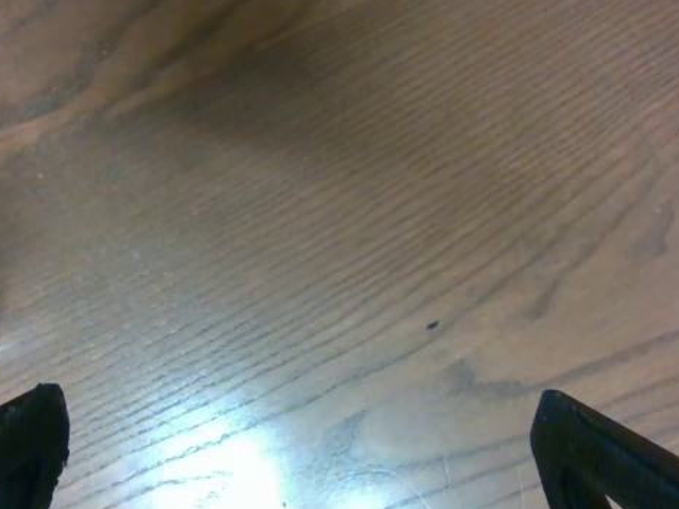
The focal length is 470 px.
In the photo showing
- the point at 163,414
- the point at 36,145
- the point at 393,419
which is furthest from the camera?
the point at 393,419

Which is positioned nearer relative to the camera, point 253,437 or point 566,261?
point 253,437

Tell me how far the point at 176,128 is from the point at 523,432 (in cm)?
23.3

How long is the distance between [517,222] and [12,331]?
0.249 metres

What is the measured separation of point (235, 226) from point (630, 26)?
0.219m

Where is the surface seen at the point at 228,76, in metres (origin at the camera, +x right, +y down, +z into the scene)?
(-0.051, -0.082, 0.213)

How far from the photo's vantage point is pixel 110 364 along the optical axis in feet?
0.704

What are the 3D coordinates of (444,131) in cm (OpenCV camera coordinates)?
(5.0, -6.0, 23.3)

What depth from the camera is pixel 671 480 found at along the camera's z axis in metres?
0.067

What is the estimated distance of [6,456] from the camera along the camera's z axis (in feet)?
0.236

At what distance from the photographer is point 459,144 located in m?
0.235

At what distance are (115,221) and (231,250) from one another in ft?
0.181

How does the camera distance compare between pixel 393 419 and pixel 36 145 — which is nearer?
pixel 36 145

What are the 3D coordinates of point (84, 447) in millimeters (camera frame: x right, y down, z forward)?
(-123, 93, 216)

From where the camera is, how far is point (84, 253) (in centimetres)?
20.8

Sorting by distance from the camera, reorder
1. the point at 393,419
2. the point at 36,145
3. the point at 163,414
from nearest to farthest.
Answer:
the point at 36,145, the point at 163,414, the point at 393,419

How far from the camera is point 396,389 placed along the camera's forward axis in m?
0.240

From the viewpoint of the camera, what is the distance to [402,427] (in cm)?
24.3

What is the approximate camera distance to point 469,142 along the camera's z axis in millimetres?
236

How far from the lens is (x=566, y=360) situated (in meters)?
0.255

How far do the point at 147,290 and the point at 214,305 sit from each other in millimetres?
32

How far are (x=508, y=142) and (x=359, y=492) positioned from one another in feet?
0.627
